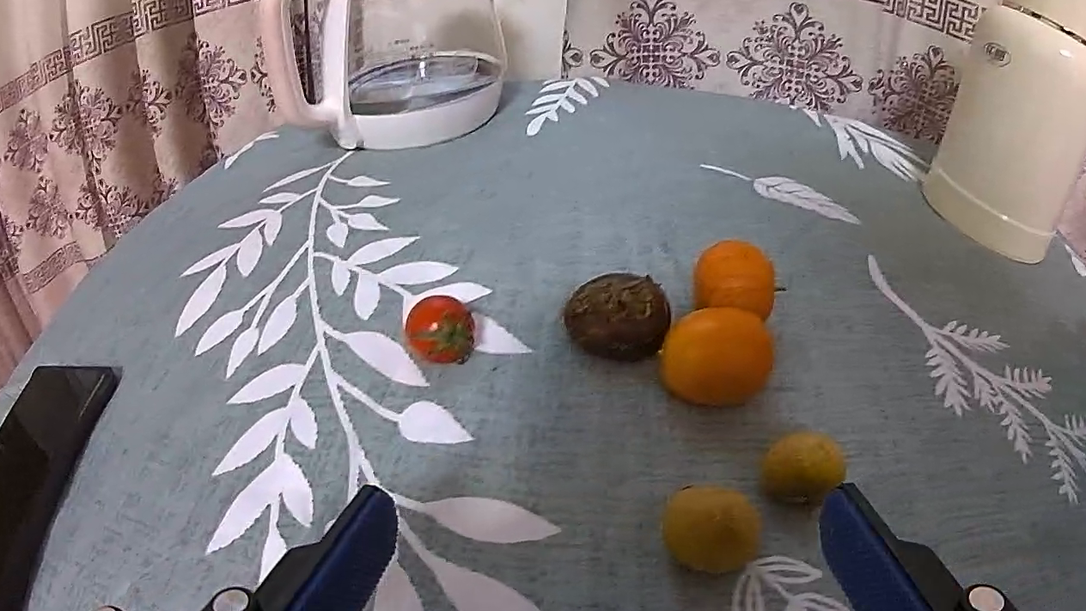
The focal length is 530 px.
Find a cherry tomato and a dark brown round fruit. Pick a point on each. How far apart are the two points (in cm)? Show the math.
Cherry tomato: at (439, 328), depth ≈ 19.0 cm
Dark brown round fruit: at (616, 317), depth ≈ 20.1 cm
Difference in the image plane ≈ 6.6 cm
Depth difference = 20.1 − 19.0 = 1.1 cm
Total distance = √(difference in the image plane² + depth difference²) = √(6.6² + 1.1²) = 6.7 cm
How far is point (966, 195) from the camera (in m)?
0.32
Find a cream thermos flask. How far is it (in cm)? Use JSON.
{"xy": [1012, 80], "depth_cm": 25.2}
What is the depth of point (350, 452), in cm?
16.6
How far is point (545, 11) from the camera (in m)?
0.49
